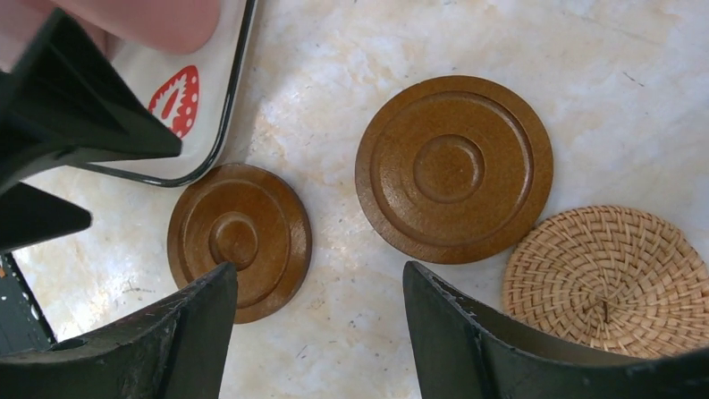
measured depth of the dark brown coaster at 454,160 = 9 inches
measured depth of the tan woven coaster at 607,276 = 8 inches
the tan woven coaster at 607,276 lateral side = right
lateral correction for the dark brown coaster at 454,160 = right
